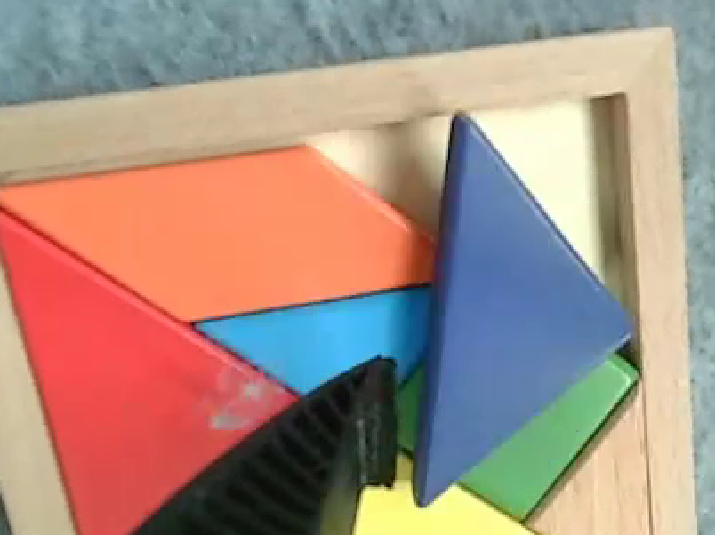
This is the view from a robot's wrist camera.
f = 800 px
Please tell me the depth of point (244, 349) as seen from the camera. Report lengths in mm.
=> 135 millimeters
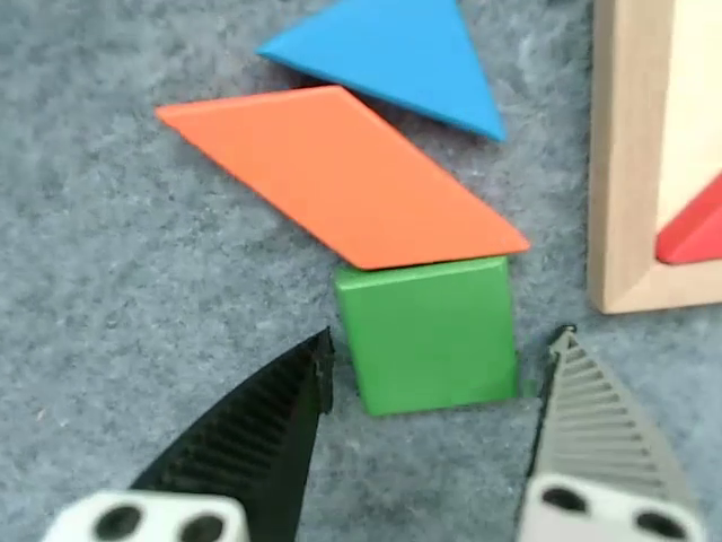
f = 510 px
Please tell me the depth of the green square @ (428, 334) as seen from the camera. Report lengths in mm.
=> 106 millimeters
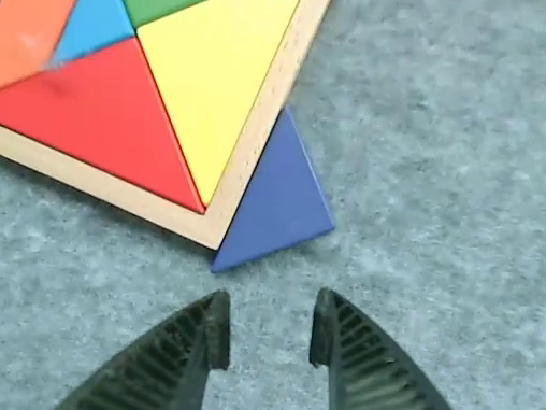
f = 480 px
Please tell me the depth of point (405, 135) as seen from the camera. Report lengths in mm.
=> 181 millimeters
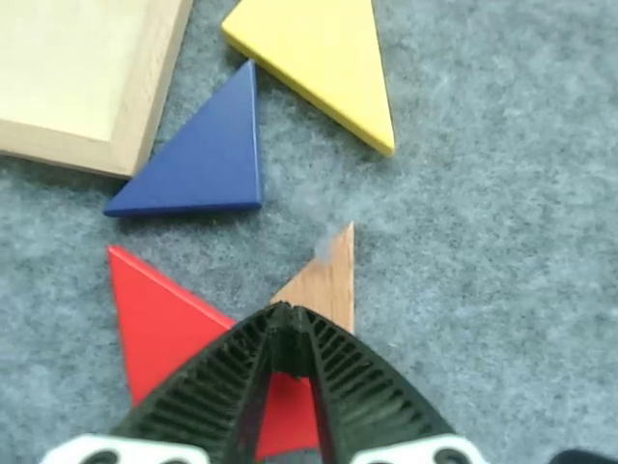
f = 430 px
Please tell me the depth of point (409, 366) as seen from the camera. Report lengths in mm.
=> 134 millimeters
